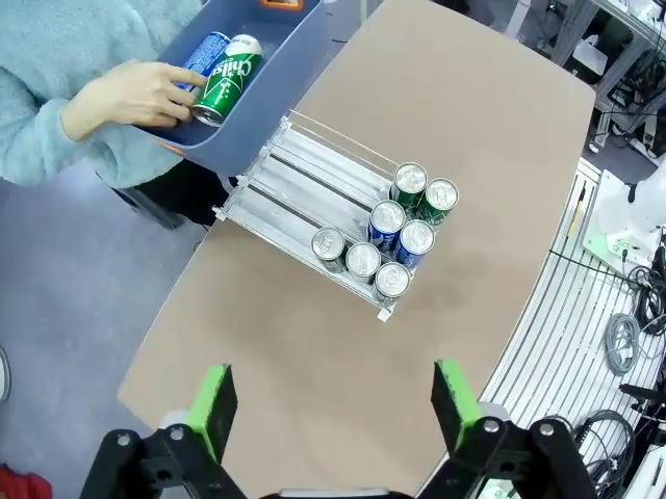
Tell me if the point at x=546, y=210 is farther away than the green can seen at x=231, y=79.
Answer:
Yes.
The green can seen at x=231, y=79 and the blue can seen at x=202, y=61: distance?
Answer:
Roughly 6.7 cm in a straight line.
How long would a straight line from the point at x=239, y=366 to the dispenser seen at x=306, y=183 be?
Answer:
Estimated: 36.6 cm.
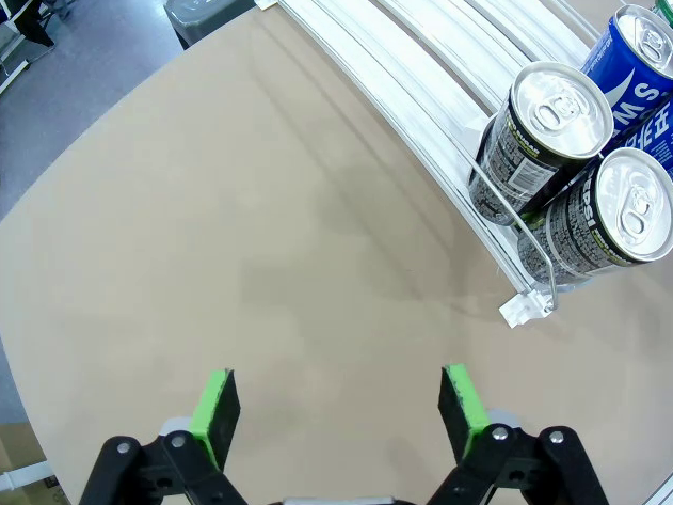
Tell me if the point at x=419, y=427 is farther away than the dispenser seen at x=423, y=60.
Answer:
No.
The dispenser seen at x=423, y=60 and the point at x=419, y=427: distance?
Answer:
Roughly 28.4 cm in a straight line.
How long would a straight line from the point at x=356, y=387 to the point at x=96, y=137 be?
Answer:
Estimated: 34.1 cm.
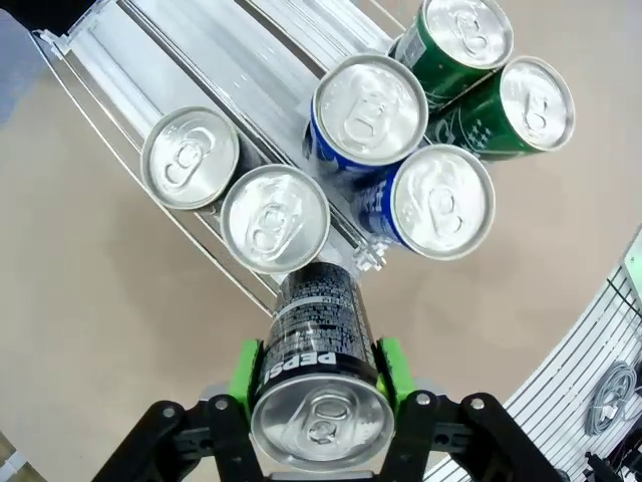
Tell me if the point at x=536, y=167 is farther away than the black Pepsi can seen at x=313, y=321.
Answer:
Yes.
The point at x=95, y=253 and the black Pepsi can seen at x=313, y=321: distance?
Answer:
Roughly 25.9 cm in a straight line.
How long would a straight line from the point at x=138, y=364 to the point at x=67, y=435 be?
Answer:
Estimated: 16.6 cm.
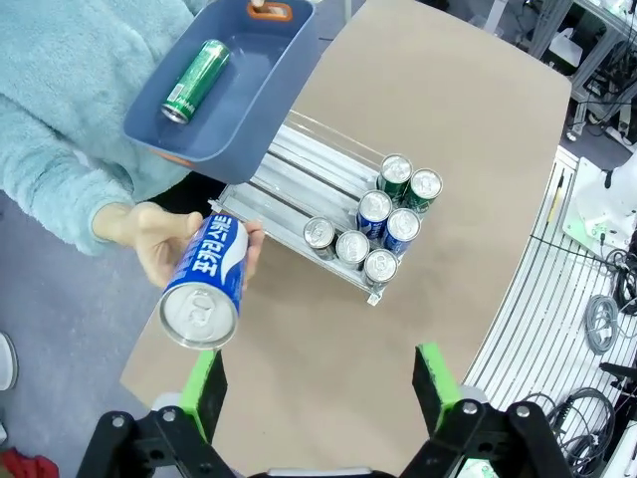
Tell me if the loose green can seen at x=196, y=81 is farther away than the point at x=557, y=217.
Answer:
No.
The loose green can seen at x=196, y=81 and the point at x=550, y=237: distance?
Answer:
Roughly 85.5 cm in a straight line.
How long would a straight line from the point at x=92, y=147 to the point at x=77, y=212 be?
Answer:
Estimated: 17.8 cm.
